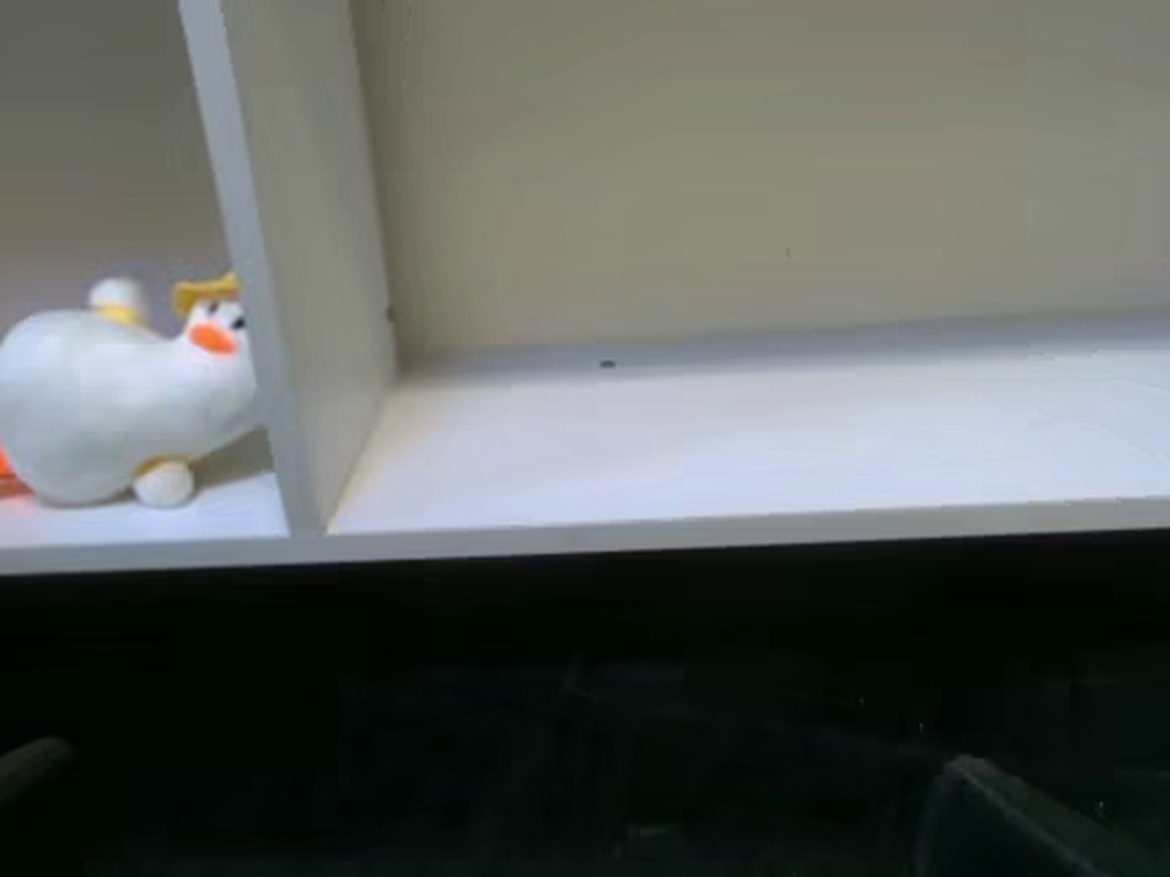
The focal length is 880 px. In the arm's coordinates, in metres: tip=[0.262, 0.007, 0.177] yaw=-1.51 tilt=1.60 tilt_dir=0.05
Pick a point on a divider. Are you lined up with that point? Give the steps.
Divider: at (291, 246)
Going straight down, the gripper lands: below the image
Gap right in the image ≈ -0.076 m
Gap up in the image ≈ 0.234 m
Image right, in the arm's axes = (cos(yaw), sin(yaw)) = (cos(-1.51), sin(-1.51)) = (0.061, -0.998)
Image up, in the arm's axes = (-sin(yaw), cos(yaw)) = (0.998, 0.061)
Move = gap right × image right + gap up × image up = -0.076 × (0.061, -0.998) + 0.234 × (0.998, 0.061) = (0.229, 0.090) m
Target = tip + move = (0.262, 0.007) + (0.229, 0.090) = (0.491, 0.097) m
Distance to move = √(0.229² + 0.090²) = 0.246 m
Lined up (within 0.02 m)? 0.246 ≥ 0.02, so no
